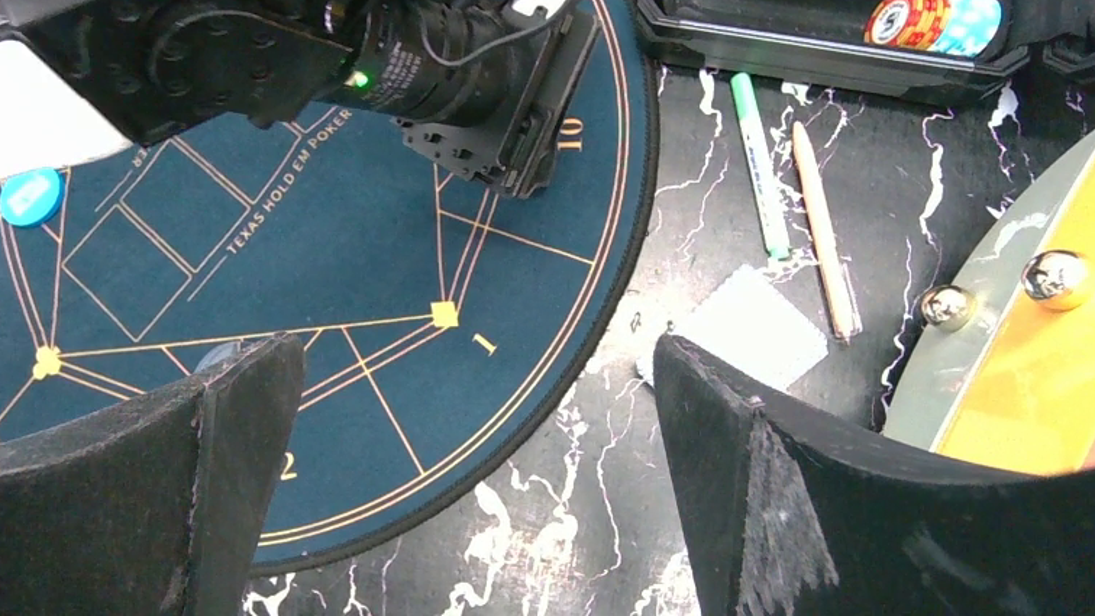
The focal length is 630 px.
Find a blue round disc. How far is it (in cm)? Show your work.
Location: (29, 199)
Edge pixels: (0, 206), (62, 191)
Span in pixels = √((62 - 0)² + (206 - 191)²) = 64 px
Physical span ≈ 5.0 cm
Depth = focal length × physical span / span in pixels = 630 × 5.0 / 64 = 49.2 cm
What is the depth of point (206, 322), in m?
0.430
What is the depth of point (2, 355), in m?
0.449
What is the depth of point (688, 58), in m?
0.401
